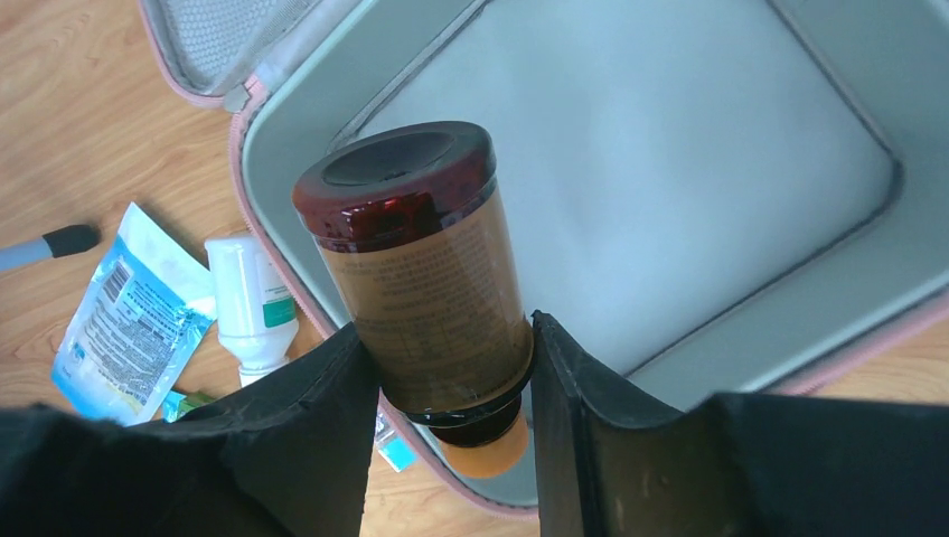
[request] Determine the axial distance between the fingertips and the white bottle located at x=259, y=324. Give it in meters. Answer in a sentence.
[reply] The fingertips would draw level with the white bottle located at x=259, y=324 after a forward move of 0.068 meters.
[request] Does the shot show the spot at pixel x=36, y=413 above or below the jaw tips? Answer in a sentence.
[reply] In the shot, the spot at pixel x=36, y=413 is below the jaw tips.
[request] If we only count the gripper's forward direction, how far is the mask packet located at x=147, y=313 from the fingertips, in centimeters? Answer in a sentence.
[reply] The axial distance from the jaws to the mask packet located at x=147, y=313 is 9.9 centimeters.
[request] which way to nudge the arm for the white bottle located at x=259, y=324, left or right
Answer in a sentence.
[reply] To reach the white bottle located at x=259, y=324, the hand has to go left.
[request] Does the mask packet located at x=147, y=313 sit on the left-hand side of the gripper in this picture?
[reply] yep
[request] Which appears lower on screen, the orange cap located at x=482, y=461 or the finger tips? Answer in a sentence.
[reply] In the 2D image, the orange cap located at x=482, y=461 appears lower than the finger tips.
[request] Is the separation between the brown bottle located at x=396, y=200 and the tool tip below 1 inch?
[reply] nope
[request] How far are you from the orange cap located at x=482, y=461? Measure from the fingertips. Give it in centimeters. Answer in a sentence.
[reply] The gap between the jaw tips and the orange cap located at x=482, y=461 is about 4.1 centimeters.
